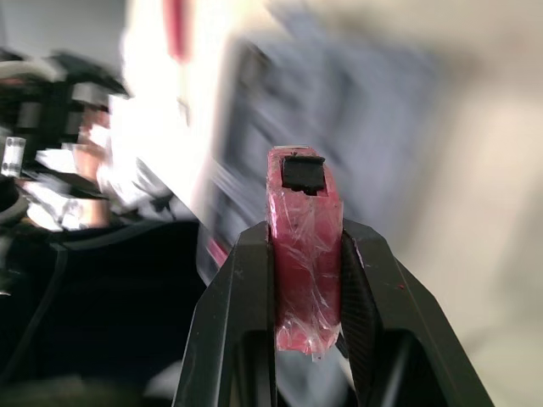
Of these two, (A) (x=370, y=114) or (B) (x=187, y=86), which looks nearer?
(A) (x=370, y=114)

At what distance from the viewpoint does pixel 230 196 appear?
1.066 ft

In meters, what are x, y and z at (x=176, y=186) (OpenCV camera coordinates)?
(-0.137, -0.024, 0.490)

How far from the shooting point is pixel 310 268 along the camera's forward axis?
0.256 ft

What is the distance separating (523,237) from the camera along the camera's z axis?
139mm

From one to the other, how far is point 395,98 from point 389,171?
3.9 cm

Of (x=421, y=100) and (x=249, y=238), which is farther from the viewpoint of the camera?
(x=421, y=100)

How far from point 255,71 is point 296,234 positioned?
0.232m

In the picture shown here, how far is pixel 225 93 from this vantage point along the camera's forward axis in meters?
0.344

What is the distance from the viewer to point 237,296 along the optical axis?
0.064 m

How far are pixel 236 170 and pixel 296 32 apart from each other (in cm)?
12.9

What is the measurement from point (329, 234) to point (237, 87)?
256 mm

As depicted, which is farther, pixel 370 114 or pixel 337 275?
pixel 370 114

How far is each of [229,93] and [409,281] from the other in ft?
0.985

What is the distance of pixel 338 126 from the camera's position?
0.697 feet

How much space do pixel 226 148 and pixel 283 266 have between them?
0.260m

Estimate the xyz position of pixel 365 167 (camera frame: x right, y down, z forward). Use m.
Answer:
(0.055, -0.021, 0.195)

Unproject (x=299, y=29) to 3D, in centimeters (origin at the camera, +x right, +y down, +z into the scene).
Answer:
(2.0, -12.4, 23.7)

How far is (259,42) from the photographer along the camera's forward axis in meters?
0.266

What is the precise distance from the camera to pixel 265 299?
0.062 metres

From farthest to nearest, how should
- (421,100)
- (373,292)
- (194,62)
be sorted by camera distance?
(194,62)
(421,100)
(373,292)

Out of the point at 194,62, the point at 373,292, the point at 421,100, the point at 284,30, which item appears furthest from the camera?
the point at 194,62

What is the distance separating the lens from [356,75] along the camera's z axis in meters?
0.197
